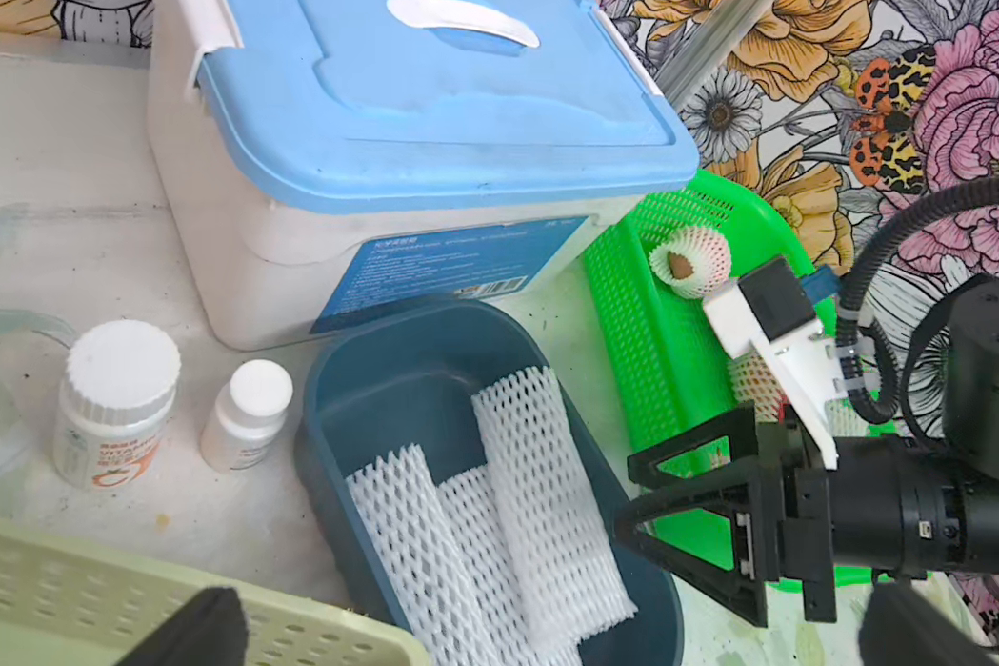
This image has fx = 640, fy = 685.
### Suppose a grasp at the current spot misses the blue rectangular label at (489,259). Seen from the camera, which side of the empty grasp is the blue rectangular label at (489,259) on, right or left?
left

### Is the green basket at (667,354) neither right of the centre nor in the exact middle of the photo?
no

